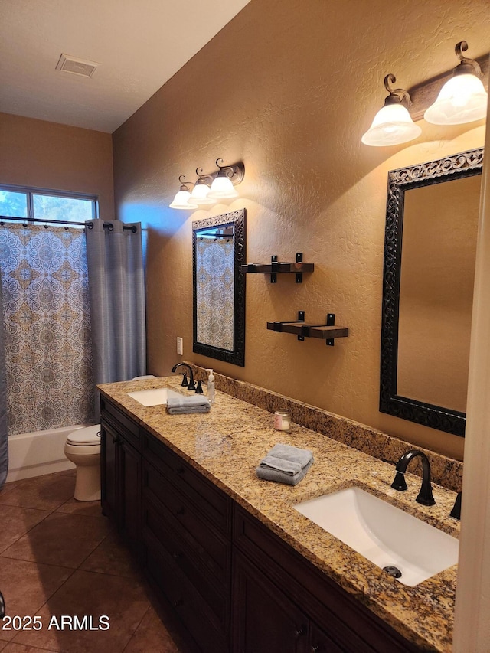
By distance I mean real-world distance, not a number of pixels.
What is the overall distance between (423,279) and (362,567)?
88 centimetres

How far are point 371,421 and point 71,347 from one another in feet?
8.89

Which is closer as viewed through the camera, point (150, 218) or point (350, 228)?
point (350, 228)

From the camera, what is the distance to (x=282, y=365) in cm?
210

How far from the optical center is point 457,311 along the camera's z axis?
131 cm

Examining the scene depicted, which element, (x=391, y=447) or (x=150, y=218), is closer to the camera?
(x=391, y=447)

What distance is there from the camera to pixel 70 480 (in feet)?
11.2

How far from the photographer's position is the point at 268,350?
220cm

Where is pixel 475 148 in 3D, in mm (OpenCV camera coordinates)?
(661, -511, 1246)

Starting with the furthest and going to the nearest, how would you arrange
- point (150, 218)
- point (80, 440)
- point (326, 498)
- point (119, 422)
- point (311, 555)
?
1. point (150, 218)
2. point (80, 440)
3. point (119, 422)
4. point (326, 498)
5. point (311, 555)

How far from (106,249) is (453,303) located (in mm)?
2940

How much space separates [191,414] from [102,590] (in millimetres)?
990

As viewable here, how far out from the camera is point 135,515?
221 cm

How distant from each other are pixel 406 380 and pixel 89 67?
9.11 ft

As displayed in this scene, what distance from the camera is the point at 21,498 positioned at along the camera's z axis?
10.2ft

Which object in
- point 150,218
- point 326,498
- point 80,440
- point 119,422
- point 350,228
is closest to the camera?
point 326,498

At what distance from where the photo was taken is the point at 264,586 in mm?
1204

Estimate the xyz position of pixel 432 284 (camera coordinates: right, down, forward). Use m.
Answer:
(0.60, -0.13, 1.38)

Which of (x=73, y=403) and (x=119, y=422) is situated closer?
(x=119, y=422)

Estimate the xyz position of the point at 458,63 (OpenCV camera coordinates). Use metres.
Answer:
(0.63, -0.78, 1.29)

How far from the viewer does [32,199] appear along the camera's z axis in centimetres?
377

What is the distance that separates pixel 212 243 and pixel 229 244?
20cm

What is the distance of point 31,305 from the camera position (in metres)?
3.40
